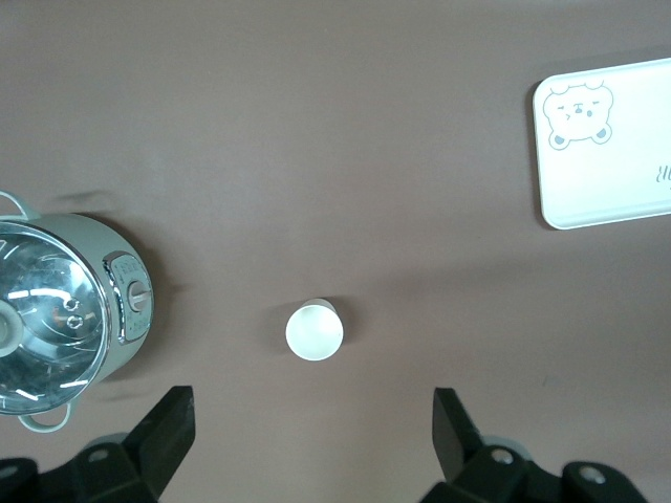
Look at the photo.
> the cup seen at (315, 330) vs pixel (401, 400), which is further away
The farther one is pixel (401, 400).
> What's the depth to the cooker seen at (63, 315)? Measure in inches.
Estimated at 21.9 inches.
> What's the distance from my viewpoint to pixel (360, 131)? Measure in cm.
It's roughly 59.2 centimetres from the lens.
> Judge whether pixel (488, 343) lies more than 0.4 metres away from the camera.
yes
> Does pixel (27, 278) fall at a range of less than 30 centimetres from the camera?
no
